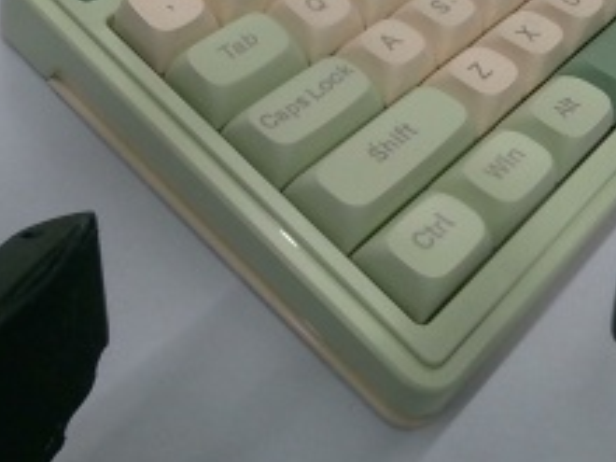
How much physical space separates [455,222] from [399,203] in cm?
1.1

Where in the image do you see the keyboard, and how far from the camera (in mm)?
(432,51), 138 mm

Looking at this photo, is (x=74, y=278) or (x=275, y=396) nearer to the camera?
(x=74, y=278)

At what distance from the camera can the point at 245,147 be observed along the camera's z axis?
122 millimetres

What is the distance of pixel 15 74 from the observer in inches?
6.32

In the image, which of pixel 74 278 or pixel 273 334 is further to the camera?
pixel 273 334

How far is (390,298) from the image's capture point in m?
0.11

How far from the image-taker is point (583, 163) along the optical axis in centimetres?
13.1

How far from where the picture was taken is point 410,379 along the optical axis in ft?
0.35

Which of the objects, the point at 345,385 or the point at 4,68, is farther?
the point at 4,68

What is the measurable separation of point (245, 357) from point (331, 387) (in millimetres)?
19

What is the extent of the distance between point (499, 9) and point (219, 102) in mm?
75

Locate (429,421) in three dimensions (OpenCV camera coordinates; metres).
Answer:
(0.024, 0.038, 0.124)

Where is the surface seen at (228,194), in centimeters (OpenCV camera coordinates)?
(-1.6, -0.7, 11.9)

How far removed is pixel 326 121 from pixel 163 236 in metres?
0.05

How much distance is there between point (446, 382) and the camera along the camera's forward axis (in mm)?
108

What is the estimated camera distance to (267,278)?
4.94 inches

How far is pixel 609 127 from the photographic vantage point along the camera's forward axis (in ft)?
0.45
